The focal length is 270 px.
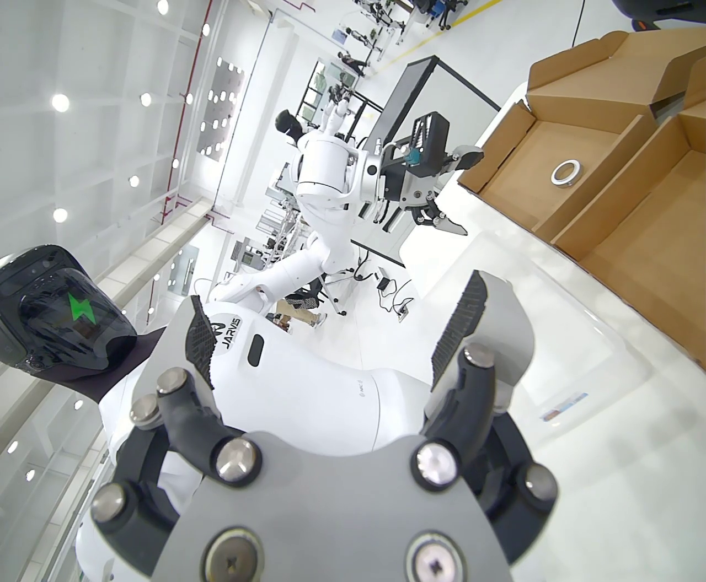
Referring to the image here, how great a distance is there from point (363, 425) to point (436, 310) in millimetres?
329

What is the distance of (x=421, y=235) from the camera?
2.861ft

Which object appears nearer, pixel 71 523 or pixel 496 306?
pixel 496 306

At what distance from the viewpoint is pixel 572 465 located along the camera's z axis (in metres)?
0.301

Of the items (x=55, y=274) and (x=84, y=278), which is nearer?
(x=55, y=274)

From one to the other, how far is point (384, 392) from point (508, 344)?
505 mm

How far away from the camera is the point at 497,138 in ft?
1.980

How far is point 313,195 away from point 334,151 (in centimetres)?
7.5

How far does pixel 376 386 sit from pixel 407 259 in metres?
0.472

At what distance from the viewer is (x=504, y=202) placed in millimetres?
578

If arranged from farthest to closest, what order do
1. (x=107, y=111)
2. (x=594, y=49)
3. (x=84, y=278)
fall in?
(x=107, y=111)
(x=594, y=49)
(x=84, y=278)

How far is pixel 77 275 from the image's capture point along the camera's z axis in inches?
16.60

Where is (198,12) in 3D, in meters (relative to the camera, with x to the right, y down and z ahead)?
(-2.066, -4.042, 3.689)

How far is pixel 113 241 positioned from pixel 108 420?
15.816 ft

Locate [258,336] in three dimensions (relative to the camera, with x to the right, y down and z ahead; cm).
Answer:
(-14.3, 9.7, 47.8)

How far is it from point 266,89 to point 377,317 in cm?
445.7

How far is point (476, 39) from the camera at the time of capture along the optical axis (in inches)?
103.03

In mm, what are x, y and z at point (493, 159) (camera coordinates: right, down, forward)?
(382, -302, 625)

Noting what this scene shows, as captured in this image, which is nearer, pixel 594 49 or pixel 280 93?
pixel 594 49

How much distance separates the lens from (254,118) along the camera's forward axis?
4.726 meters

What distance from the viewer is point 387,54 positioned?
156.89 inches

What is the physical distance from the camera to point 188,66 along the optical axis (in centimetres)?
408.0

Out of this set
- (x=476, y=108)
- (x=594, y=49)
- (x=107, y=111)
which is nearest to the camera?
(x=594, y=49)
